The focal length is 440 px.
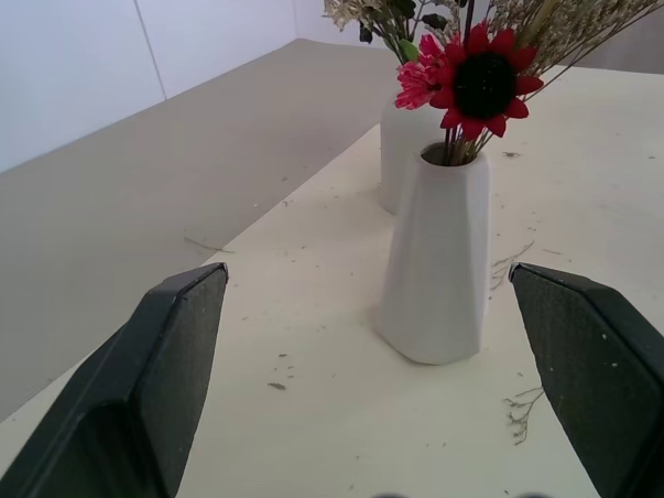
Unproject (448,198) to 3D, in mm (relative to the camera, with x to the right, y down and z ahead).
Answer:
(61, -26, 229)

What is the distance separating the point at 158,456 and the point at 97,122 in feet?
2.429

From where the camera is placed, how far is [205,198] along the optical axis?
48.9 cm

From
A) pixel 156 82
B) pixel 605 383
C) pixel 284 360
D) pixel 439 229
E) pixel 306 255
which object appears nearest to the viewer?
pixel 605 383

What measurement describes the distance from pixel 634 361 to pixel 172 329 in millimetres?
72

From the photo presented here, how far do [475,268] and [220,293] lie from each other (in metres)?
0.190

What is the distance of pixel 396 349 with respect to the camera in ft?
0.977

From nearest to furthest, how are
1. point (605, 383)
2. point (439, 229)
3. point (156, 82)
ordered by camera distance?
point (605, 383)
point (439, 229)
point (156, 82)

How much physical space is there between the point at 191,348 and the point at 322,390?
0.744 ft

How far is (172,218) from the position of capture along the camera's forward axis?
463mm

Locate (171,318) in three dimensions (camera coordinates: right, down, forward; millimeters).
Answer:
(-27, 12, 71)

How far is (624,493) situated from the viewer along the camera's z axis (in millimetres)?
67

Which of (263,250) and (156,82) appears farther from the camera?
(156,82)

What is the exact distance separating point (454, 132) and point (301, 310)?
0.188 meters

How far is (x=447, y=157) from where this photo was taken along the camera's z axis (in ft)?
0.773

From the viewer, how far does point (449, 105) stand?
0.598ft

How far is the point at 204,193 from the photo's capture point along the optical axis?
1.633 feet

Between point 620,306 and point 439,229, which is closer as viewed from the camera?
point 620,306

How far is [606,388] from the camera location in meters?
0.071

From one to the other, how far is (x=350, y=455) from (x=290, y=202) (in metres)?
0.281

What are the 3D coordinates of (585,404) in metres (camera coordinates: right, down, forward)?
(0.045, 0.028, 0.077)

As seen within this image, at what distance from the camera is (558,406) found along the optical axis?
3.39 inches

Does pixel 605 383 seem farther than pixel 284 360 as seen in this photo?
No
